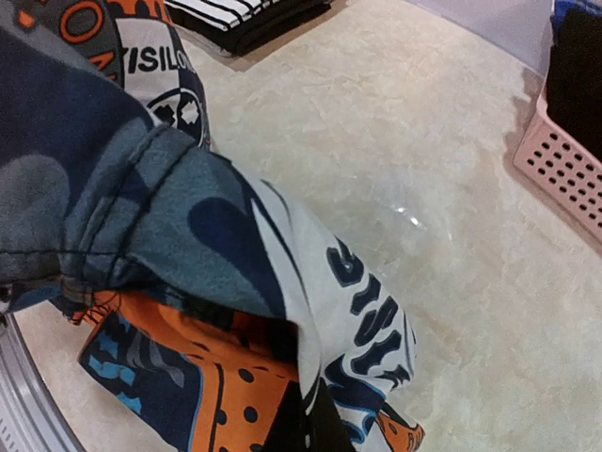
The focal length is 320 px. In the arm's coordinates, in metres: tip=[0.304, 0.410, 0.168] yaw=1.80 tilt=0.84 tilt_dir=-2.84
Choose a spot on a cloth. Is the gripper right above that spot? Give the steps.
Cloth: pixel (119, 202)
Spot straight below the gripper: (322, 368)
Error right in the image ~ -0.032 m
Error up in the image ~ 0.039 m
Image right, in the arm's axes = (cos(yaw), sin(yaw)) = (cos(1.80), sin(1.80)) = (-0.227, 0.974)
Image up, in the arm's axes = (-sin(yaw), cos(yaw)) = (-0.974, -0.227)
Move = error right * image right + error up * image up = -0.032 * (-0.227, 0.974) + 0.039 * (-0.974, -0.227) = (-0.031, -0.040) m
Target = tip + move = (0.304, 0.410) + (-0.031, -0.040) = (0.273, 0.370) m
Length of the move = sqrt((-0.031)**2 + (-0.040)**2) = 0.051 m
Lined up (within 0.02 m)? 0.051 >= 0.02, so no
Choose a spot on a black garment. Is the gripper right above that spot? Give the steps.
Black garment: pixel (567, 87)
Spot straight below the gripper: (322, 368)
Error right in the image ~ 0.228 m
Error up in the image ~ 0.191 m
Image right, in the arm's axes = (cos(yaw), sin(yaw)) = (cos(1.80), sin(1.80)) = (-0.227, 0.974)
Image up, in the arm's axes = (-sin(yaw), cos(yaw)) = (-0.974, -0.227)
Move = error right * image right + error up * image up = 0.228 * (-0.227, 0.974) + 0.191 * (-0.974, -0.227) = (-0.238, 0.179) m
Target = tip + move = (0.304, 0.410) + (-0.238, 0.179) = (0.066, 0.589) m
Length of the move = sqrt((-0.238)**2 + 0.179**2) = 0.298 m
Lined up (within 0.02 m)? 0.298 >= 0.02, so no
